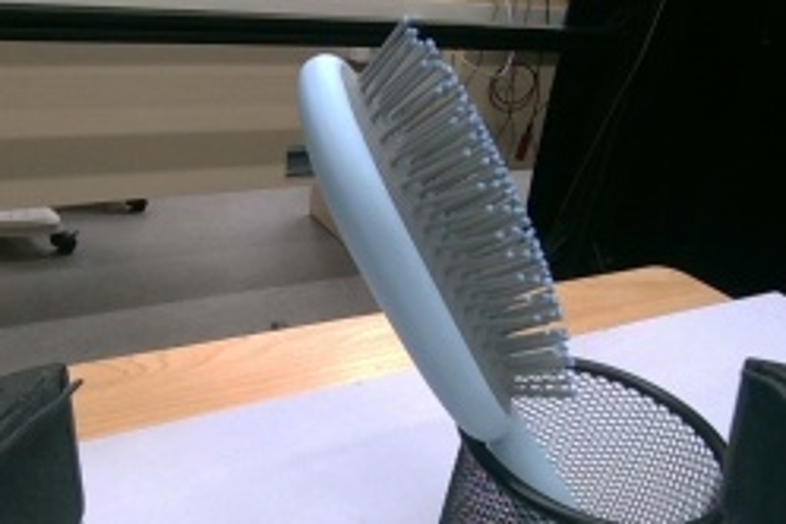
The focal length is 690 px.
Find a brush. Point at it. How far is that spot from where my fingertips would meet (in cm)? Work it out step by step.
Where the fingertips would meet: pixel (387, 392), depth ≈ 11.4 cm
Brush: pixel (418, 187), depth ≈ 15.7 cm
Ahead = object depth - fingertip depth = 15.7 - 11.4 = 4.3 cm
Right of the fingertips ≈ 1.1 cm
Down from the fingertips ≈ -4.4 cm
Distance = √(ahead² + right² + down²) = √(4.3² + 1.1² + (-4.4)²) = 6.2 cm
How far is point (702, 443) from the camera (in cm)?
22.7
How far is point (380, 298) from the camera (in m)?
0.17
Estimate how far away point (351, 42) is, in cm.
105.9
